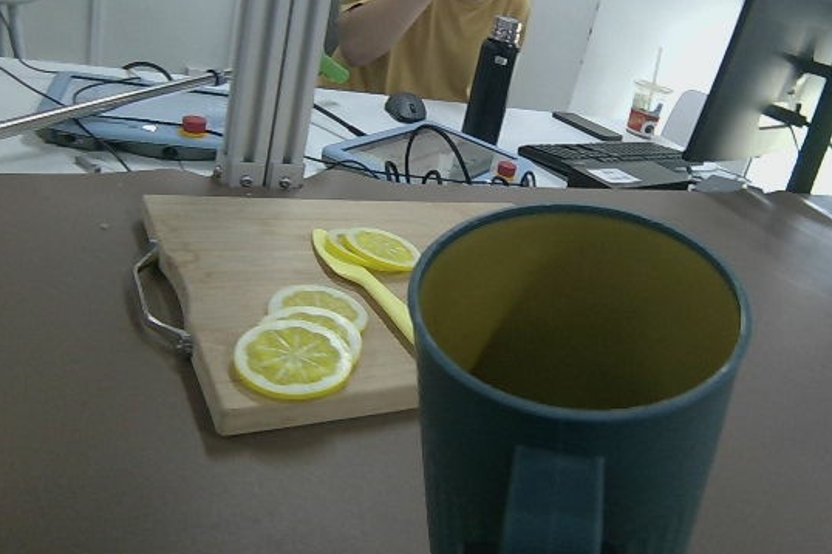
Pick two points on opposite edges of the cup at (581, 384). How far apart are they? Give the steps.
Physical size ≈ 6.6 cm
Endpoints: (419, 384), (730, 384)
Size in pixels = 730 − 419 = 311 px
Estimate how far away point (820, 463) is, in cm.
45.0
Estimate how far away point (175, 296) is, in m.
0.431
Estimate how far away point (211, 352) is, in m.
0.367
